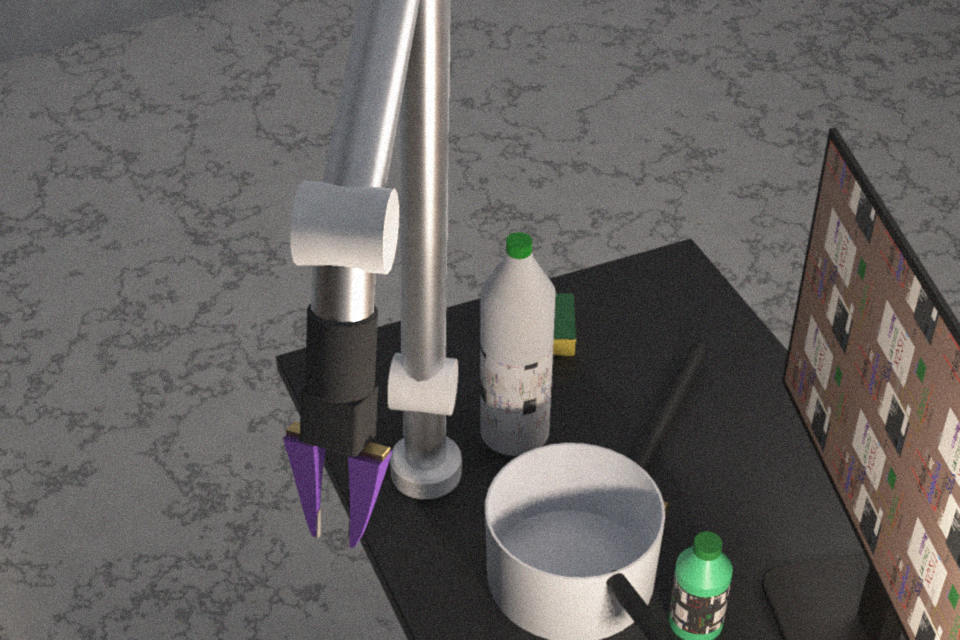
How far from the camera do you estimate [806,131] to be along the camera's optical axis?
12.338 feet

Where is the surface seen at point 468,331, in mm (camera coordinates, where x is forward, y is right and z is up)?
(2073, -16, -16)

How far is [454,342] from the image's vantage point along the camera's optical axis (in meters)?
2.056

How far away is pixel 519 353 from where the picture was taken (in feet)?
5.849

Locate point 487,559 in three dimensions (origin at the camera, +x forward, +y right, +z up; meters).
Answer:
(1.724, 0.009, -0.273)

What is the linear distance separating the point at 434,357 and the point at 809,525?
0.500 meters

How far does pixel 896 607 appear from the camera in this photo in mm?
1564

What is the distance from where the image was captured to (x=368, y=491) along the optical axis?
126.9 cm

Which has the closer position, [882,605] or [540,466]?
[882,605]

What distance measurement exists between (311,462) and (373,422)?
0.065 m

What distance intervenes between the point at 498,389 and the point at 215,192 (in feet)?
6.220

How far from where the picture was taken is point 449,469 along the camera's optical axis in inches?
72.22

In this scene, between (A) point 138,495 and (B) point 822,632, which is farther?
(A) point 138,495

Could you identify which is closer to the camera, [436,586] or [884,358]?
[884,358]

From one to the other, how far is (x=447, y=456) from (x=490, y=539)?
0.202 m

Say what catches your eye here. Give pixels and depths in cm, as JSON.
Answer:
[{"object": "pot", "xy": [574, 536], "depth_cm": 179.6}]

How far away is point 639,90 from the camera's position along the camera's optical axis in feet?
12.785

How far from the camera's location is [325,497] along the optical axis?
9.381 feet
